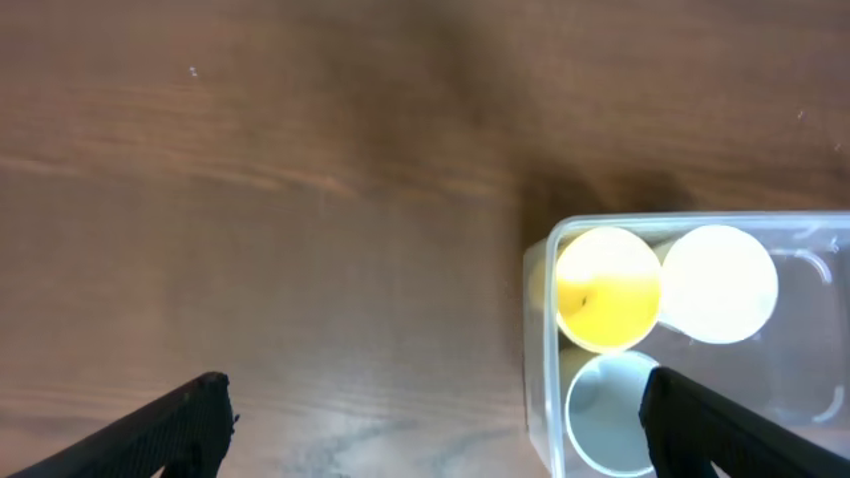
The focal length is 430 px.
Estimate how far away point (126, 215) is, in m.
0.341
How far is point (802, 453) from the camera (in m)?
0.059
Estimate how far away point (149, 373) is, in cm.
33.2
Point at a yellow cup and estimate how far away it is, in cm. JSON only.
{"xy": [606, 266], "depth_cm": 32.8}
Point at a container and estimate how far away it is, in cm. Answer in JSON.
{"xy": [780, 372], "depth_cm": 37.1}
